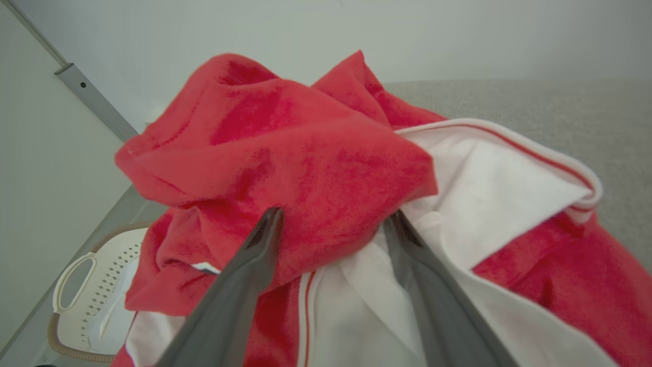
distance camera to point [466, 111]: 20 centimetres
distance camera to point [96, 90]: 62 centimetres
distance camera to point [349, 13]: 42 centimetres
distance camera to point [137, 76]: 64 centimetres
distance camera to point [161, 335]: 13 centimetres
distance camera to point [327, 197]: 9 centimetres
